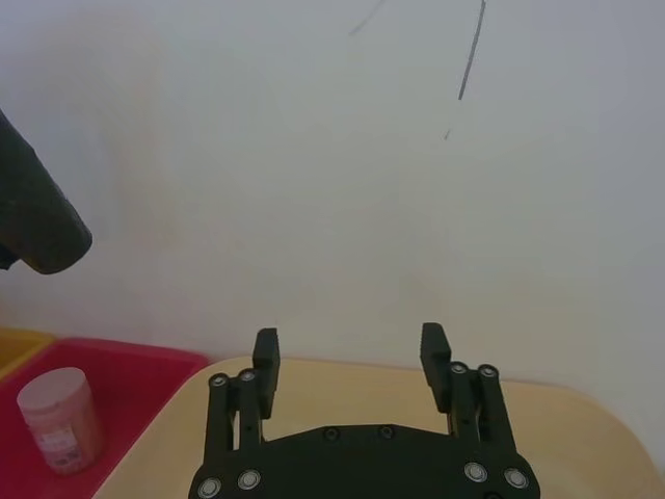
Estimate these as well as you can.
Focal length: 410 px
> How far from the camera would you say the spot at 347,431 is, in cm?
Approx. 11.2 centimetres
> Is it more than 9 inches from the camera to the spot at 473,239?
Yep
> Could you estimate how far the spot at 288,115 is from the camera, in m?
Approx. 0.293 metres
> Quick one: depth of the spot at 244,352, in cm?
Approx. 36.9 centimetres
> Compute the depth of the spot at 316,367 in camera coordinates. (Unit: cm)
Approx. 33.5 centimetres
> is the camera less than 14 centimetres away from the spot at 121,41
Nope
